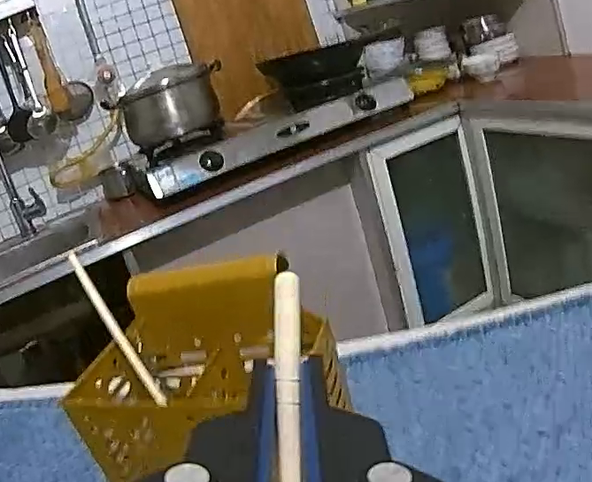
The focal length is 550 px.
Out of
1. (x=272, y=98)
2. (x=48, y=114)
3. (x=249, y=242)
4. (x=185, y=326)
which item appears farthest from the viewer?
(x=272, y=98)

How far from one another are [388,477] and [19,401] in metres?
0.600

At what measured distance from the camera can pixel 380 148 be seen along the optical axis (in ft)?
4.196

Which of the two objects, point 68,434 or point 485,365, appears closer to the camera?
point 485,365

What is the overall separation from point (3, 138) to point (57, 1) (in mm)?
442

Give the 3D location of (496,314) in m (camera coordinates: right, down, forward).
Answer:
(0.181, 0.066, 0.465)

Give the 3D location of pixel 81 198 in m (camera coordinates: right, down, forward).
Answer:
(-0.643, -0.125, 1.549)

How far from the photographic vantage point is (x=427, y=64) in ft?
5.330

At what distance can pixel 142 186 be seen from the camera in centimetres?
134.7

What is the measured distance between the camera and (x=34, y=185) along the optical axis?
1455 millimetres

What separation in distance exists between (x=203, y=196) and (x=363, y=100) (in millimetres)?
471

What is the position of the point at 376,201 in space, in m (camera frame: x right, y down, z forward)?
(0.195, -0.095, 1.310)

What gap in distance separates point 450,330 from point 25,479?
0.409m

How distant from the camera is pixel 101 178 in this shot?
5.040ft

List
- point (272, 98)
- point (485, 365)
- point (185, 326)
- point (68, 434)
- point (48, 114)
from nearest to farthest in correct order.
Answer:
point (185, 326), point (485, 365), point (68, 434), point (48, 114), point (272, 98)

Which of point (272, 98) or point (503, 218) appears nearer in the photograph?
point (503, 218)

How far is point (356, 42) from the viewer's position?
137.8 cm

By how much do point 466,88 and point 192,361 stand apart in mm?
1365

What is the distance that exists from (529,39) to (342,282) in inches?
42.97

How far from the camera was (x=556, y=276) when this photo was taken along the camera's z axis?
1324 mm

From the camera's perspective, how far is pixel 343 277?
1394 mm

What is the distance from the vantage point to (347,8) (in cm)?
172.7
